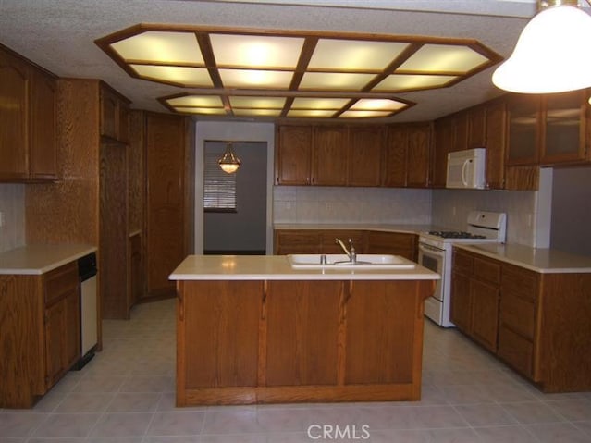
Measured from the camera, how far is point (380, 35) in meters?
2.55

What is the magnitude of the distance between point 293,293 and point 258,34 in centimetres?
157

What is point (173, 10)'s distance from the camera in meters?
2.25

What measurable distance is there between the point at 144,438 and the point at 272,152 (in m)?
4.18

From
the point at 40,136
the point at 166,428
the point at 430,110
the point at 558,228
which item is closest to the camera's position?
the point at 166,428

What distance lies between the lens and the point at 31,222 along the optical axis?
12.2ft

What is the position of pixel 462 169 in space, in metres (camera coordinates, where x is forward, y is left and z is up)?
(4.65, -1.73, 0.53)

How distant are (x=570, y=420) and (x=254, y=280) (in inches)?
83.8

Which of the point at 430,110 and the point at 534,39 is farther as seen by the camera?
the point at 430,110

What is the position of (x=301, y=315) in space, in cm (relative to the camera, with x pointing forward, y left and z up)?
(291, -4, -61)

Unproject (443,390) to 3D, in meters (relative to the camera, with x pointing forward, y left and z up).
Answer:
(3.15, -1.03, -1.18)

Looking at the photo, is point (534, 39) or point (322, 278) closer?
point (534, 39)

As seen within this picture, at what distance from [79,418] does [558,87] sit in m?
2.93

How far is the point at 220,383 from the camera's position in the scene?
2.88 m

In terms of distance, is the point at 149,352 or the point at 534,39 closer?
the point at 534,39

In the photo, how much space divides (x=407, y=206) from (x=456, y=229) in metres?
0.94

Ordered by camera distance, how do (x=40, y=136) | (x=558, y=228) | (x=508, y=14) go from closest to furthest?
(x=508, y=14)
(x=40, y=136)
(x=558, y=228)

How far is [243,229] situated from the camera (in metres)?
9.42

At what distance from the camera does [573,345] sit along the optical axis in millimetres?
3137

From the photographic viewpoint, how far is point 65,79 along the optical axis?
364 centimetres

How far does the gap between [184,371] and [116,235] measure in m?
2.29

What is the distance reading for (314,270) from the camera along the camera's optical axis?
2900 mm

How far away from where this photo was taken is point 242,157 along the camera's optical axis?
9.28 metres
